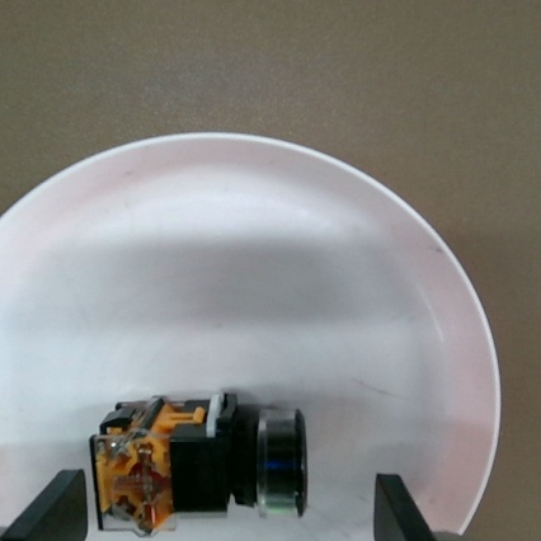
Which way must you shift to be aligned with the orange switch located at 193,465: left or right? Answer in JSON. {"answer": "left"}
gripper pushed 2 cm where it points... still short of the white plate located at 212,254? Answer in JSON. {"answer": false}
